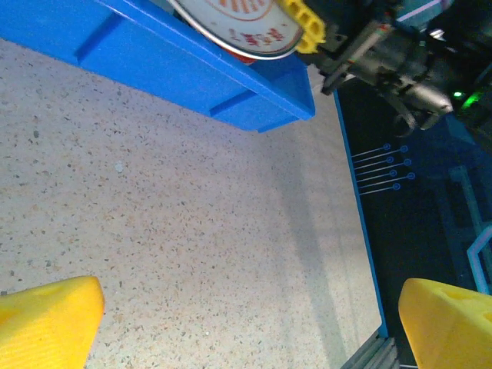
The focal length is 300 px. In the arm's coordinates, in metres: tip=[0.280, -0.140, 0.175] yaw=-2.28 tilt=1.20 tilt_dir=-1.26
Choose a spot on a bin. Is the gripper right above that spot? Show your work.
Bin: at (177, 73)
Spot straight below the gripper: (38, 308)
Error right in the image ≈ 0.036 m
Error up in the image ≈ 0.190 m
Image right, in the arm's axes = (cos(yaw), sin(yaw)) = (cos(-2.28), sin(-2.28)) = (-0.651, -0.759)
Image up, in the arm's axes = (-sin(yaw), cos(yaw)) = (0.759, -0.651)
Move = error right × image right + error up × image up = 0.036 × (-0.651, -0.759) + 0.190 × (0.759, -0.651) = (0.121, -0.151) m
Goal = tip + move = (0.280, -0.140) + (0.121, -0.151) = (0.401, -0.291) m
Distance to move = √(0.121² + (-0.151)²) = 0.193 m
Lined up (within 0.02 m)? 0.193 ≥ 0.02, so no
